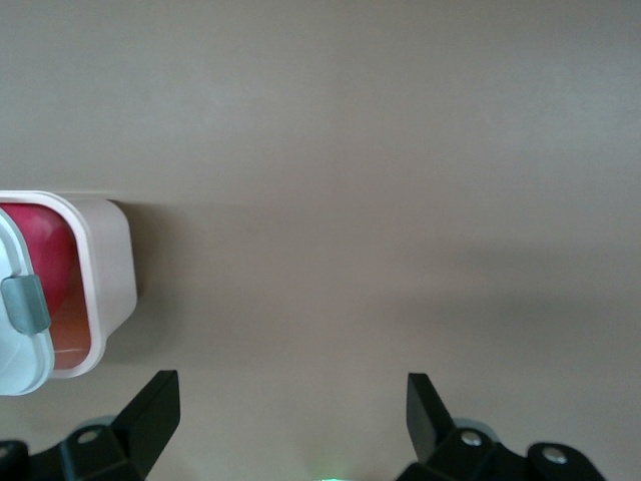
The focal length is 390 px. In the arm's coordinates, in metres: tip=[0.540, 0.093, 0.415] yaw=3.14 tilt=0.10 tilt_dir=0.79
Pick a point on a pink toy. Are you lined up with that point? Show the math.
Pink toy: at (45, 256)
Spot straight below the gripper: (332, 230)
Offset right in the image ≈ -0.321 m
Offset up in the image ≈ -0.004 m
Image right, in the arm's axes = (cos(yaw), sin(yaw)) = (cos(3.14), sin(3.14)) = (-1.000, 0.002)
Image up, in the arm's axes = (-sin(yaw), cos(yaw)) = (-0.002, -1.000)
Move = offset right × image right + offset up × image up = -0.321 × (-1.000, 0.002) + (-0.004) × (-0.002, -1.000) = (0.321, 0.003) m
New position = tip + move = (0.540, 0.093) + (0.321, 0.003) = (0.861, 0.096) m
Distance to move = √(0.321² + 0.003²) = 0.321 m
Lined up (within 0.02 m)? 0.321 ≥ 0.02, so no
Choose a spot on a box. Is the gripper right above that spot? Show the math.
Box: at (112, 271)
Spot straight below the gripper: (332, 230)
Offset right in the image ≈ -0.287 m
Offset up in the image ≈ -0.039 m
Image right, in the arm's axes = (cos(yaw), sin(yaw)) = (cos(3.14), sin(3.14)) = (-1.000, 0.002)
Image up, in the arm's axes = (-sin(yaw), cos(yaw)) = (-0.002, -1.000)
Move = offset right × image right + offset up × image up = -0.287 × (-1.000, 0.002) + (-0.039) × (-0.002, -1.000) = (0.287, 0.038) m
New position = tip + move = (0.540, 0.093) + (0.287, 0.038) = (0.827, 0.131) m
Distance to move = √(0.287² + 0.038²) = 0.290 m
Lined up (within 0.02 m)? 0.290 ≥ 0.02, so no
